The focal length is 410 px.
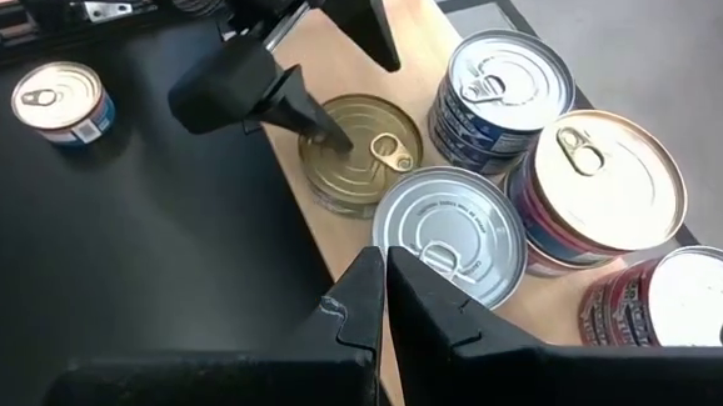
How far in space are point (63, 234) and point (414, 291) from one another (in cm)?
45.7

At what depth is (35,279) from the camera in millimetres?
388

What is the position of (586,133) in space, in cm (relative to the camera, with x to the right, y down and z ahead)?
(13.1, -4.1, 23.7)

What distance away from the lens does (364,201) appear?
0.272m

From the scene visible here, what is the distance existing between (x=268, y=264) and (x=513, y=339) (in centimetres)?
37.9

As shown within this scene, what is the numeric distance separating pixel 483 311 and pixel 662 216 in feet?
0.672

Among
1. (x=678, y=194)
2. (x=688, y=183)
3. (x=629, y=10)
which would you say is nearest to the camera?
(x=678, y=194)

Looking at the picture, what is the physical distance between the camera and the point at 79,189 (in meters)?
0.429

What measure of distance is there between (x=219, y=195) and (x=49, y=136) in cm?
19.0

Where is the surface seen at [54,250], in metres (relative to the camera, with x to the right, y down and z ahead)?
(-0.309, 0.048, 0.401)

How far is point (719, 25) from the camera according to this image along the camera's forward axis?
187.0 centimetres

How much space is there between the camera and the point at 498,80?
27.5 centimetres

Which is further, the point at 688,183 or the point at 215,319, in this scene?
the point at 688,183

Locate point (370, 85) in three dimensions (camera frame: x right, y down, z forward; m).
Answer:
(0.008, -0.098, 0.338)

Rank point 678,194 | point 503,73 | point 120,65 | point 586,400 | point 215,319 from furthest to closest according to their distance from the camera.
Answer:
point 120,65
point 215,319
point 503,73
point 678,194
point 586,400

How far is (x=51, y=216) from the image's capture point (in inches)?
16.30

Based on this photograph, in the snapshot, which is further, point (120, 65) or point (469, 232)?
point (120, 65)

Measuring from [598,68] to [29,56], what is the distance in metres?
1.900

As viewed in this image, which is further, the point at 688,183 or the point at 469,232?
the point at 688,183

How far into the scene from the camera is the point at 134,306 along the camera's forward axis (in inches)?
15.27

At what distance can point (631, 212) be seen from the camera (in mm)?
219

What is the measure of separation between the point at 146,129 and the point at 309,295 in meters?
0.272

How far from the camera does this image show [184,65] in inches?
19.97
